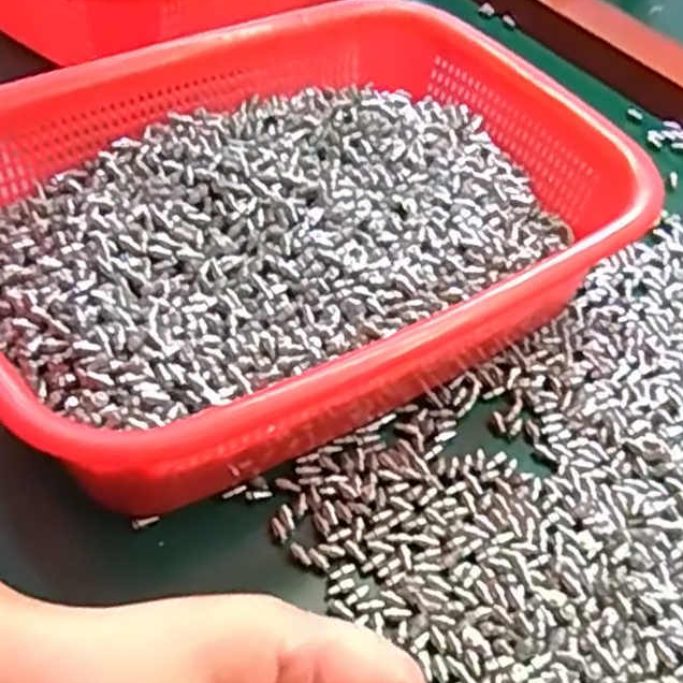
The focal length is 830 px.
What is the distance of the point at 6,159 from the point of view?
1.201ft

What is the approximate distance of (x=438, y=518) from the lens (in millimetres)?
315

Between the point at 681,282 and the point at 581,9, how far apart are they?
0.262 meters

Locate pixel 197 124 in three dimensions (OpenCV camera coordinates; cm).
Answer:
(-6.9, -10.1, 39.8)

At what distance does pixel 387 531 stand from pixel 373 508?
1.0 centimetres

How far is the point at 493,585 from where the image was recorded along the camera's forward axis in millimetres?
297

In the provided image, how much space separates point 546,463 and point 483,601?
0.071 metres

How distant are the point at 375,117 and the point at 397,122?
0.012 meters

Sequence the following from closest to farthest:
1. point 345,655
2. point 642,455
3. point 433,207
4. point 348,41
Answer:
point 345,655 < point 642,455 < point 433,207 < point 348,41

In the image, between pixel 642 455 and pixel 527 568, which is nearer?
pixel 527 568

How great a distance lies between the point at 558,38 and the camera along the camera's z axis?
0.587m

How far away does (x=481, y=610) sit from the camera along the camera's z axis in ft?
0.952

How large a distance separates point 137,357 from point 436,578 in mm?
135

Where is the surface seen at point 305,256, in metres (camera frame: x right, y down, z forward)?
(-0.016, -0.036, 0.361)

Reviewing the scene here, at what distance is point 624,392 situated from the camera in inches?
14.45

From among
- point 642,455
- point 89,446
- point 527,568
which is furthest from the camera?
point 642,455

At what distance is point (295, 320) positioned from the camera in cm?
33.8

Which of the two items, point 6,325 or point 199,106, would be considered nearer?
point 6,325

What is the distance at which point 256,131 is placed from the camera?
1.332 feet

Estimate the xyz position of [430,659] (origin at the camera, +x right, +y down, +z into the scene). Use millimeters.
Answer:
(30, 109, 278)

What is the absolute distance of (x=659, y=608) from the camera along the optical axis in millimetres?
285

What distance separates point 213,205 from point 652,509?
22.3 centimetres

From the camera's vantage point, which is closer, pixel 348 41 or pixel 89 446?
pixel 89 446
